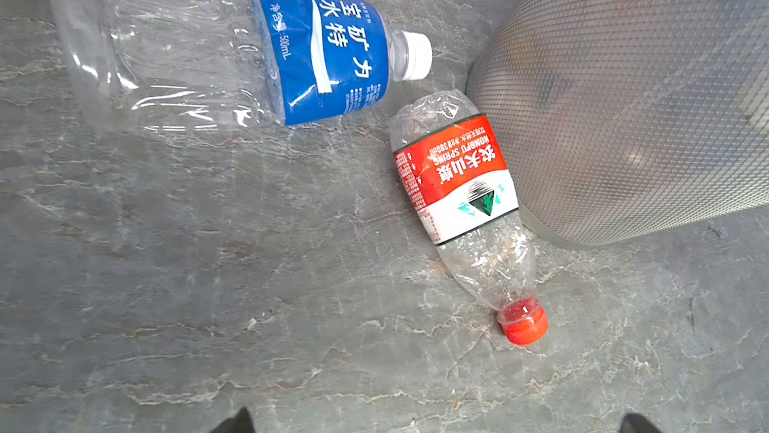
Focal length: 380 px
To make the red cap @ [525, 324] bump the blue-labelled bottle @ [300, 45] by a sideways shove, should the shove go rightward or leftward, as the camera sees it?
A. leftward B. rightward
A
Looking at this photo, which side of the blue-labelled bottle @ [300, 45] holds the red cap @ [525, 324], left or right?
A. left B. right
B
